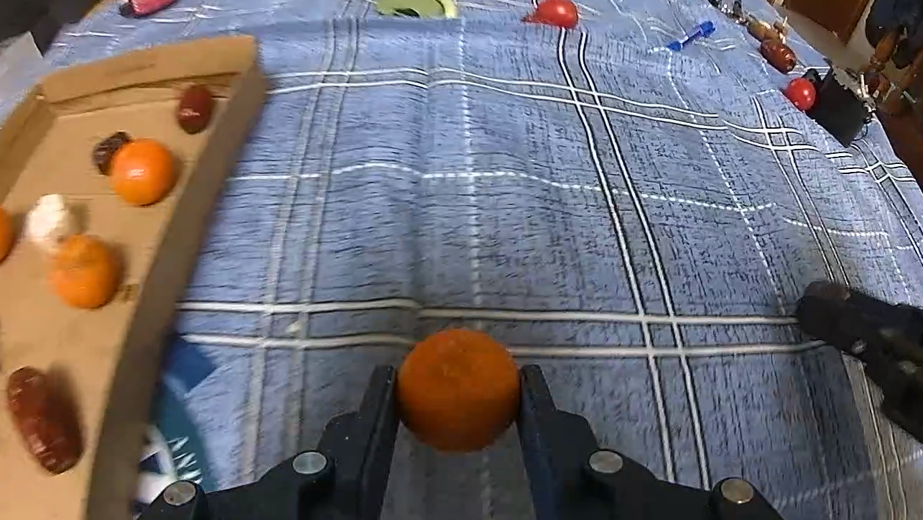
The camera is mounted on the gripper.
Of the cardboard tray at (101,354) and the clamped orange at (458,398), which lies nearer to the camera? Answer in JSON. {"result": "clamped orange"}
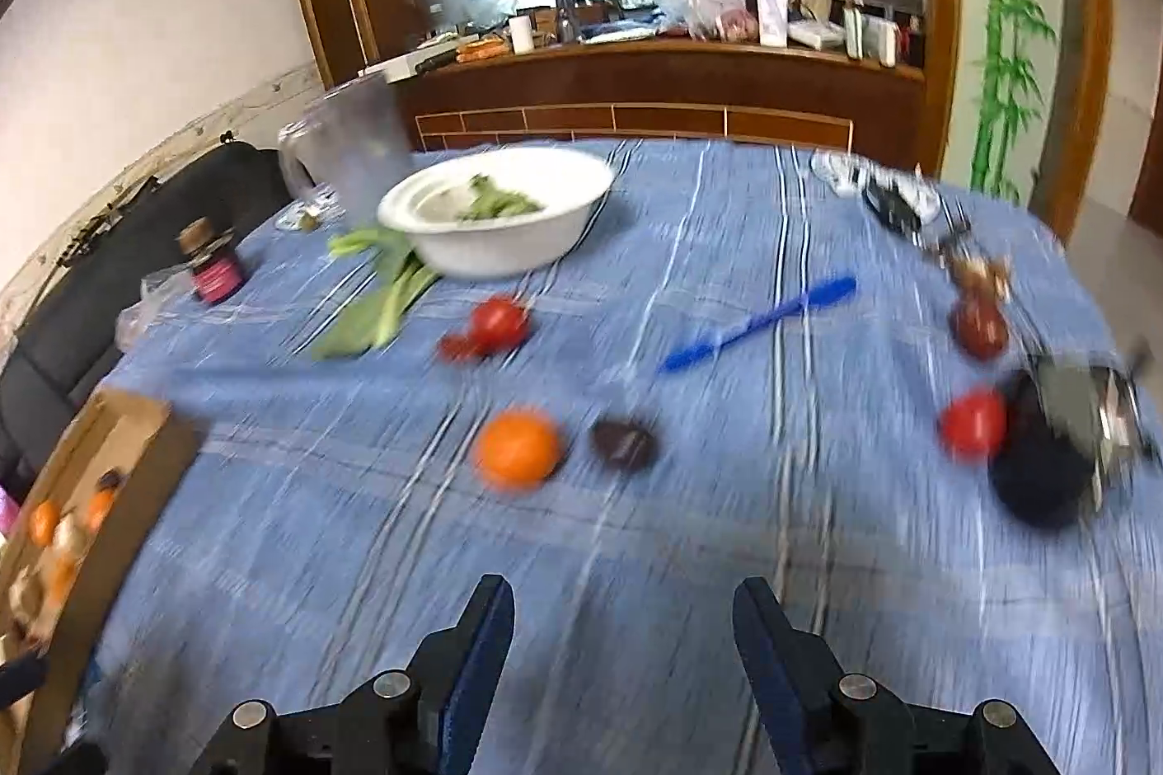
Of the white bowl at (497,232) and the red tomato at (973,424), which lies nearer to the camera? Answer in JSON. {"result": "red tomato"}
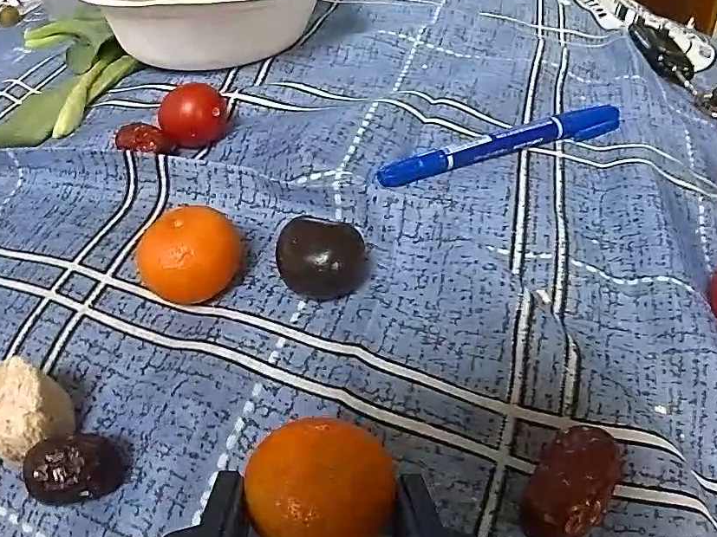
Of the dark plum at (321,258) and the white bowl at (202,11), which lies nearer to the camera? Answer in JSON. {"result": "dark plum"}
